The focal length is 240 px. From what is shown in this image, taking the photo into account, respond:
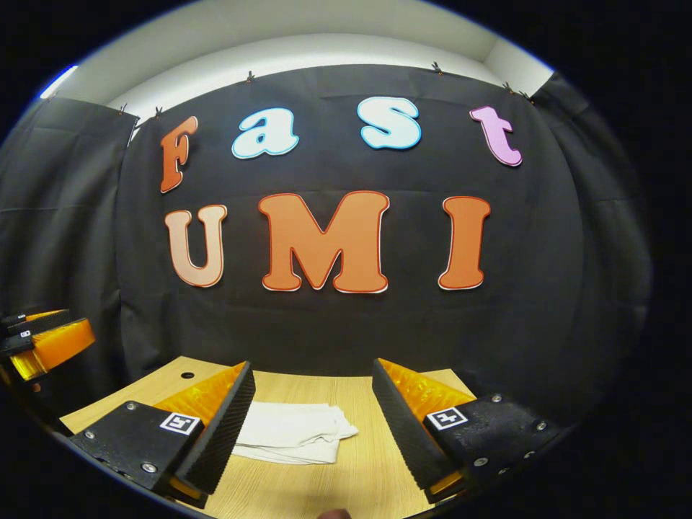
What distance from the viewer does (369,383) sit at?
0.673 metres

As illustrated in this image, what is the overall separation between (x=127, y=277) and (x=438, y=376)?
4.052ft

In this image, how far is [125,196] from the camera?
1.824ft

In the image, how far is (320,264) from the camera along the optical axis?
61.2cm

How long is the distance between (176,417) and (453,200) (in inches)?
27.50

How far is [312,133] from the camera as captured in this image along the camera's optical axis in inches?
22.46

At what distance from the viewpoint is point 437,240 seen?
1.979ft

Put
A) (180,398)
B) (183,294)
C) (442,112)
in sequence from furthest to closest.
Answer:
(183,294)
(442,112)
(180,398)

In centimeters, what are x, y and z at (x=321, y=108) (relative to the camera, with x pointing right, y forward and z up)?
(-5.2, 56.1, 52.6)

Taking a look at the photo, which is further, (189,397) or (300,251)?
(300,251)

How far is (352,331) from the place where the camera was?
659 mm

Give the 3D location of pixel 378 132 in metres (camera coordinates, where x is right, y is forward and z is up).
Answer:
(0.109, 0.561, 0.406)

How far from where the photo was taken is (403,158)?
22.39 inches

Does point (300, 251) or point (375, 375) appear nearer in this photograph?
point (375, 375)

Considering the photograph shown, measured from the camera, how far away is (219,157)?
0.588 metres

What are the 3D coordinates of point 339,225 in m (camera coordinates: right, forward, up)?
(-0.016, 0.595, 0.099)

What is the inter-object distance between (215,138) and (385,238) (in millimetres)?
661

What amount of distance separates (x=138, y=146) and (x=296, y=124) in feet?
2.395

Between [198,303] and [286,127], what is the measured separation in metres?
0.723

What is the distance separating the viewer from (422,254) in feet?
2.003

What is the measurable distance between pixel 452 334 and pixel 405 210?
469mm

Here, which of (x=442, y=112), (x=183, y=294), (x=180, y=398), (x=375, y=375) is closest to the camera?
(x=180, y=398)

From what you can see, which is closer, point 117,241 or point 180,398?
point 180,398
